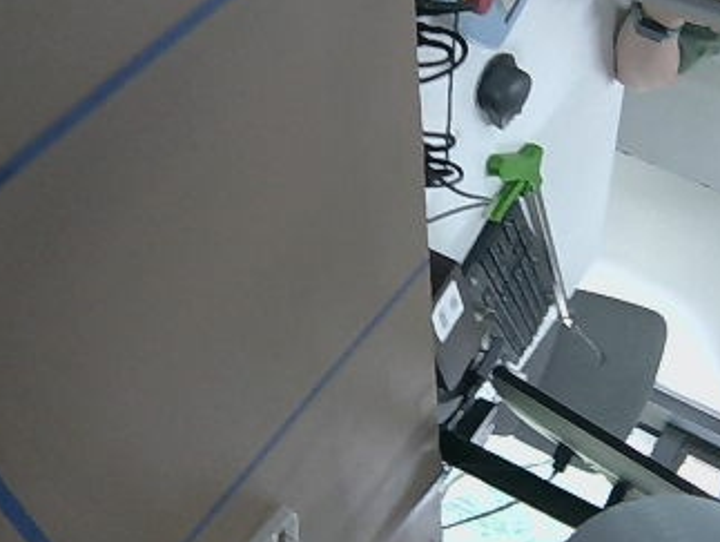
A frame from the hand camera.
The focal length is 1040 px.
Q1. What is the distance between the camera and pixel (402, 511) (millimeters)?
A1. 1190 millimeters

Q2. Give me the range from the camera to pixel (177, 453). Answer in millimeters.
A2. 705 millimeters

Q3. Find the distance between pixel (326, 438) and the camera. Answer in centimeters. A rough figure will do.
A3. 91 centimeters

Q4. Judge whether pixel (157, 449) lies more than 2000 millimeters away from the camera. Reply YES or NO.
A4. NO

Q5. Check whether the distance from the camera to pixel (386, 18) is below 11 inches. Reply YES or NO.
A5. NO

